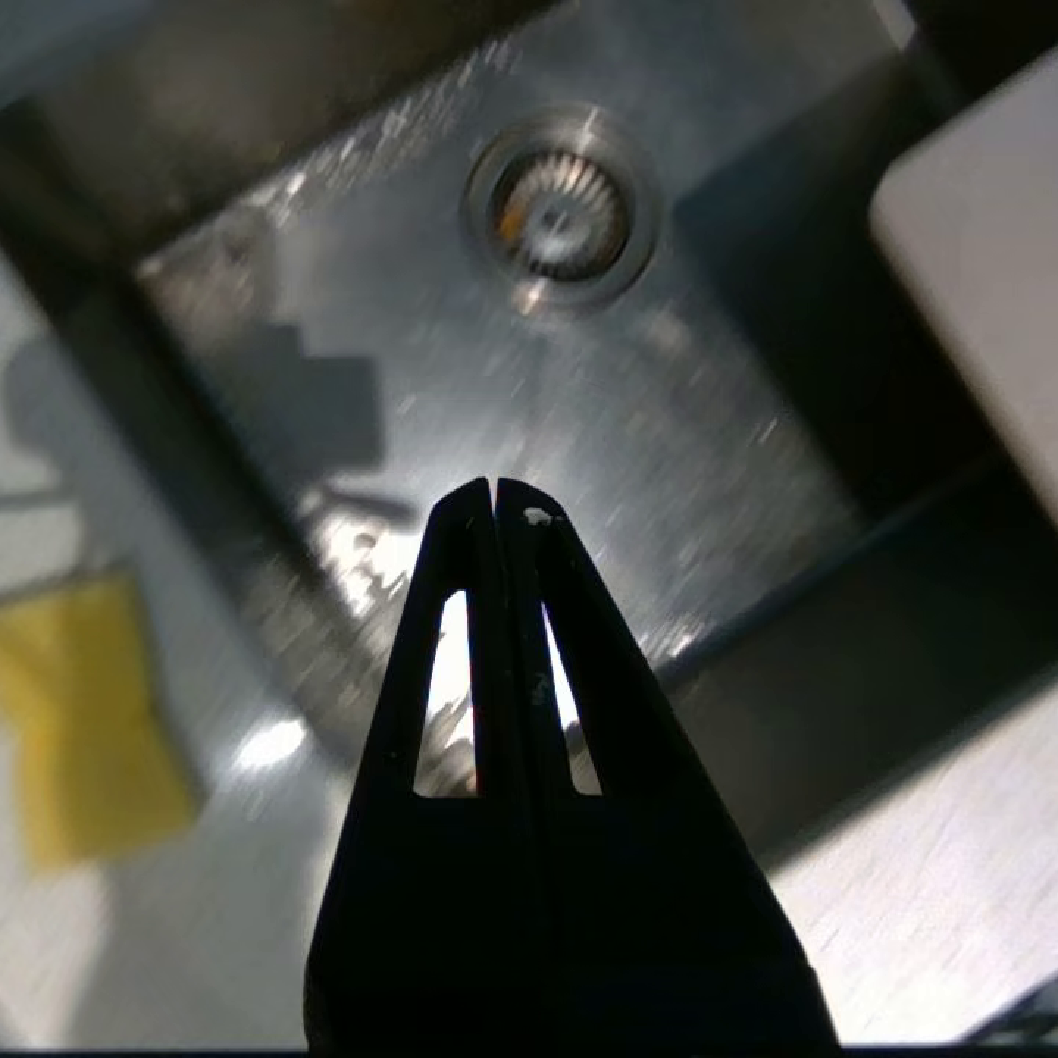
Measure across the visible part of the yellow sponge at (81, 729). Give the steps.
True size ≈ 10.0 cm
Edges: (42, 590), (117, 855)
Size in the image = √((117 - 42)² + (855 - 590)²) = 275 px
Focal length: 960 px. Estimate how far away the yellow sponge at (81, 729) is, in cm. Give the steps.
Depth = focal length × true size / size in the image = 960 × 10.0 / 275 = 34.9 cm
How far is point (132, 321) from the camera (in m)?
0.56
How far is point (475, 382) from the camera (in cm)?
57.9
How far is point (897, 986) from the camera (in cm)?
37.3
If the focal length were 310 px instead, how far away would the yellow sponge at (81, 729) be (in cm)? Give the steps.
Depth = focal length × true size / size in the image = 310 × 10.0 / 275 = 11.3 cm
